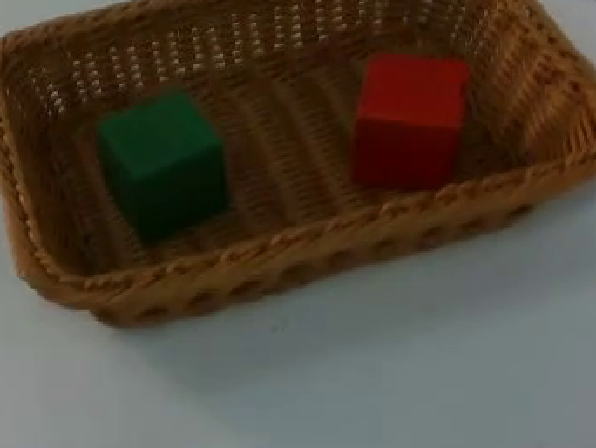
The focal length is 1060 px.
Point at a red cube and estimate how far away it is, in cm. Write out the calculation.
Pixel: (412, 100)
Edge pixels: (400, 186), (418, 57)
Apparent size = sqrt((418 - 400)**2 + (186 - 57)**2) = 130 px
True size ~ 6.6 cm
Distance = focal length * true size / apparent size = 1060 * 6.6 / 130 = 53.8 cm
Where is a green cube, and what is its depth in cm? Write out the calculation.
Pixel: (161, 147)
Edge pixels: (139, 103), (190, 226)
Apparent size = sqrt((190 - 139)**2 + (226 - 103)**2) = 133 px
True size ~ 6.7 cm
Distance = focal length * true size / apparent size = 1060 * 6.7 / 133 = 53.4 cm
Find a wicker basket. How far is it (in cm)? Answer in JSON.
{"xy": [269, 46], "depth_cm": 60.6}
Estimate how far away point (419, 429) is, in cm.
48.0
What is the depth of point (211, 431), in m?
0.488
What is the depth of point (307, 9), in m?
0.599
